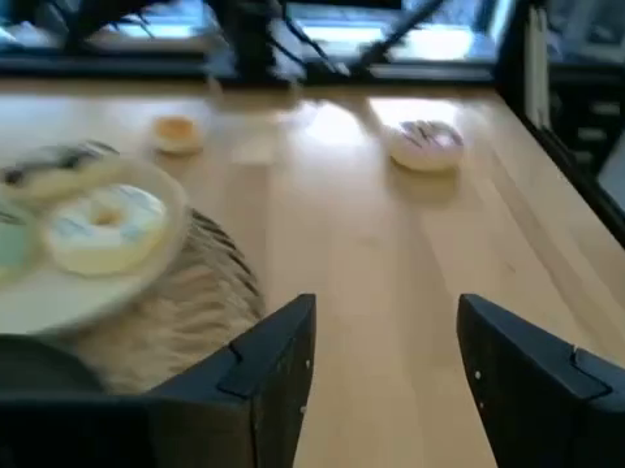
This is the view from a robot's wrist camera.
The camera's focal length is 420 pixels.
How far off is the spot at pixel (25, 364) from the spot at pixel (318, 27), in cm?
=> ~62.8 cm
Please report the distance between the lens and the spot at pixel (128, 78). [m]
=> ~0.580 m
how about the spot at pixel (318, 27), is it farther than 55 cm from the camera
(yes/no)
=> Yes
